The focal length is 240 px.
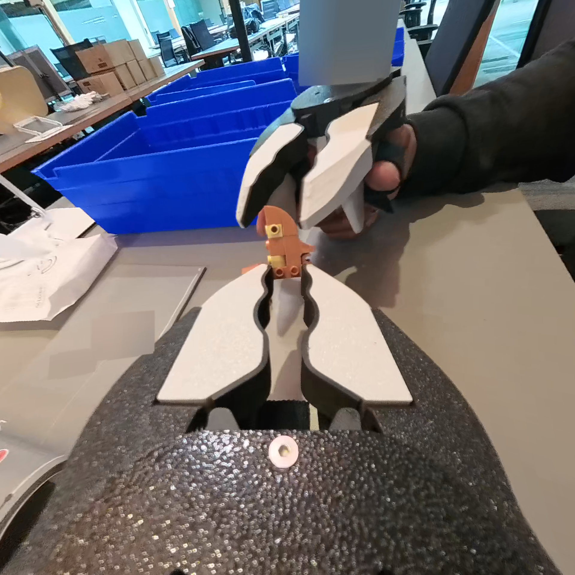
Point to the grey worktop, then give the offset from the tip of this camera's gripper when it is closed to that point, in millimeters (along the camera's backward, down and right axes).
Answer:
(435, 295), offset (-56, 18, 123)

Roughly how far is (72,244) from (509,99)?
49.1 cm

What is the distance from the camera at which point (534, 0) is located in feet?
10.841

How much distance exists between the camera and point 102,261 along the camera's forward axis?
30.2cm

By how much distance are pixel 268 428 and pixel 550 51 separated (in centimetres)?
42.6

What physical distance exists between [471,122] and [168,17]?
7121 millimetres

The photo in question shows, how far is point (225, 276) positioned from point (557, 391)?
0.266m

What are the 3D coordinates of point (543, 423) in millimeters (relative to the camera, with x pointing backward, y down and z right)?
(-136, 77, 145)

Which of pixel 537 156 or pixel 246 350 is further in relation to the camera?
pixel 537 156

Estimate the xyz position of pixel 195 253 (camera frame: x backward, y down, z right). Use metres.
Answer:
(-0.294, -0.041, -0.112)

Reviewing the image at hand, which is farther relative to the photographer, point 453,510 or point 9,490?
point 9,490

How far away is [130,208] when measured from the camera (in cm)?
30.7

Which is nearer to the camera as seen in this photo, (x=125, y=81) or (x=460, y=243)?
(x=460, y=243)

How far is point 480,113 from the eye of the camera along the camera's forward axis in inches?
8.87

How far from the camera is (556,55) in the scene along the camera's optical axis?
0.743 ft

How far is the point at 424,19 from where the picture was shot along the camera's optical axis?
3031mm

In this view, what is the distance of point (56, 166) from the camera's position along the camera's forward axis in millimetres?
298

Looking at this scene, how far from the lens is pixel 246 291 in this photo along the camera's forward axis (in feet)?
0.339
